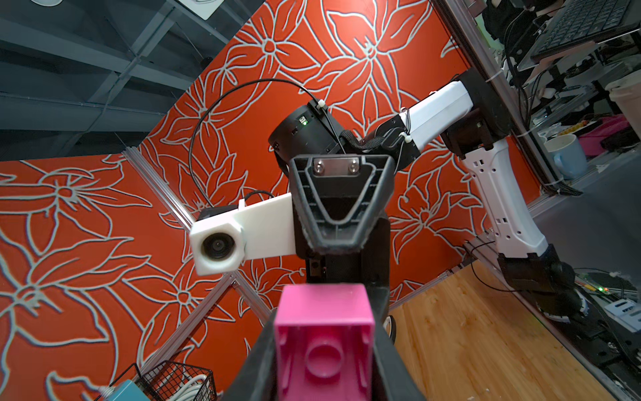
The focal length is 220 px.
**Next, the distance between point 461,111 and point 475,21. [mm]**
448 millimetres

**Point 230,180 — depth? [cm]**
77.6 centimetres

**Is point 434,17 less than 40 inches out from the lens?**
Yes

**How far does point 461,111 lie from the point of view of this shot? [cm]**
34.3 centimetres

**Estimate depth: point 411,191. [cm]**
70.7 centimetres

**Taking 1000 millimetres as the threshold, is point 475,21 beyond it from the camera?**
No

